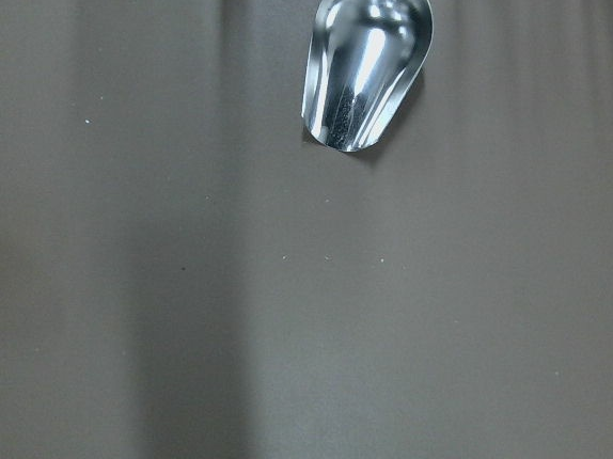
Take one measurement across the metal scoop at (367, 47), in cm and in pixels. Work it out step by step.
Actual size ≈ 9.4 cm
Edge pixels: (311, 38), (425, 57)
Size in the image = √((425 − 311)² + (57 − 38)²) = 116 px
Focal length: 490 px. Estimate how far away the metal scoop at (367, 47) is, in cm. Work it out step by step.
Distance from the camera = focal length × actual size / size in the image = 490 × 9.4 / 116 = 39.7 cm
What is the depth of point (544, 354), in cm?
42.2
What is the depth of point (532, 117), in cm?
43.9
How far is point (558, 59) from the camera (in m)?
0.445
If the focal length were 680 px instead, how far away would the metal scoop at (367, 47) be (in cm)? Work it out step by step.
Distance from the camera = focal length × actual size / size in the image = 680 × 9.4 / 116 = 55.1 cm
